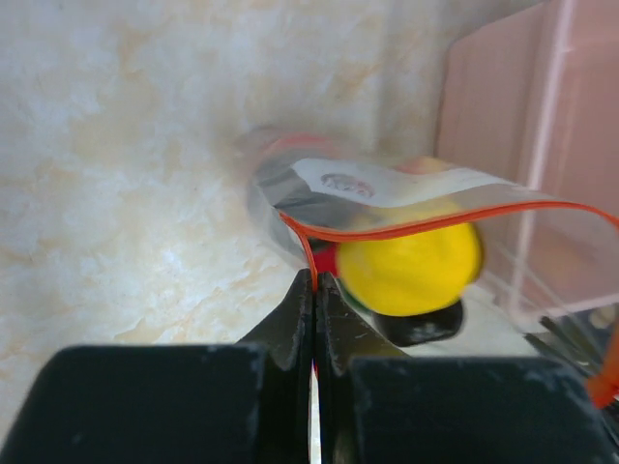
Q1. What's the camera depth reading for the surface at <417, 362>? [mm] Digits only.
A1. 33

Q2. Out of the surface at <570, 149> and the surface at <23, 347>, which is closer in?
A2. surface at <23, 347>

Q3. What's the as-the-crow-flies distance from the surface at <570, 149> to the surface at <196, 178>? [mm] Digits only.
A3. 441

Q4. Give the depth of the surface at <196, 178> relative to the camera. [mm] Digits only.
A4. 333

